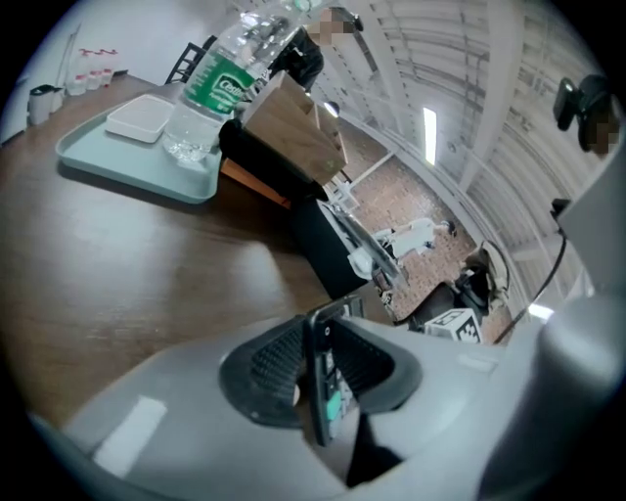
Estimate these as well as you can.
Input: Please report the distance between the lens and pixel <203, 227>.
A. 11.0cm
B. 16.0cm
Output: B. 16.0cm
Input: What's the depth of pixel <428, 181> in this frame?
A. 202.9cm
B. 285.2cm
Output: B. 285.2cm
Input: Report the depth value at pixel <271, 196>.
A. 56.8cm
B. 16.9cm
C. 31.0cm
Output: C. 31.0cm
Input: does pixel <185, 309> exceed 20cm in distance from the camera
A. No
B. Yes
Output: A. No
